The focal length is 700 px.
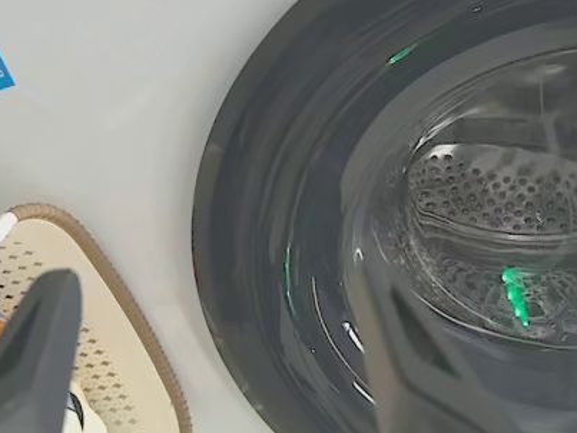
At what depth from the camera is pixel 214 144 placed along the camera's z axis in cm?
43.4

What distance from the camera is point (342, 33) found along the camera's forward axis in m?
0.392

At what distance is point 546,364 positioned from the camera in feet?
1.836

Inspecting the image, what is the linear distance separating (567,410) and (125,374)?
340 millimetres

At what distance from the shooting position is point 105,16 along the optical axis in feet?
1.431

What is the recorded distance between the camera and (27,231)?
0.493m

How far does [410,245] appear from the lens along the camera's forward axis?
0.533 m

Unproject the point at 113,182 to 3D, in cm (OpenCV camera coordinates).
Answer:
(-12.6, -2.4, 49.8)

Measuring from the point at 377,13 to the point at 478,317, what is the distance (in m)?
0.273

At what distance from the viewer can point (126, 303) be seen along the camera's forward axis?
0.547 meters

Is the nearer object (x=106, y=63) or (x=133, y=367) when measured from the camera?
(x=106, y=63)

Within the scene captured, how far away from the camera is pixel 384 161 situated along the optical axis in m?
0.468

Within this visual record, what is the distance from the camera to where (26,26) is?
44.8cm

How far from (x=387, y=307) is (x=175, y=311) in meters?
0.468

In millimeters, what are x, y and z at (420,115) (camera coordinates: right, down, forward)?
(80, -63, 450)

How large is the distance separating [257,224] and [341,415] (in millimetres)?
169

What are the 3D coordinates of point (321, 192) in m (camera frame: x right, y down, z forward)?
(0.020, -0.015, 0.454)

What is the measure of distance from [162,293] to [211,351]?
0.066 metres

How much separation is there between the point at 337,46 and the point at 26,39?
21.1 centimetres
